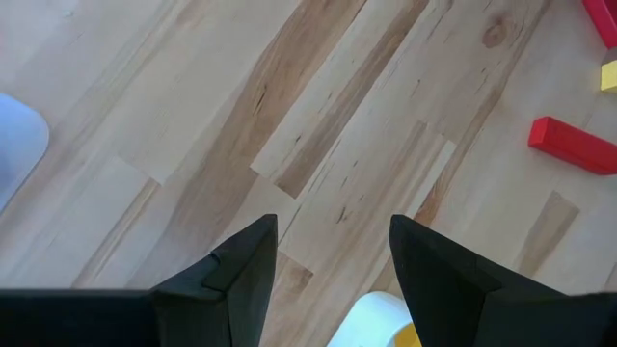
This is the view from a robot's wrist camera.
How far off is the red bar block at <555, 138> from whoever took this picture in centimetres? Answer in a sentence.
Relative to the camera, the red bar block at <555, 138> sits at a depth of 26.1 cm.
does the tool need to go right to center on the red bar block at <555, 138>
yes
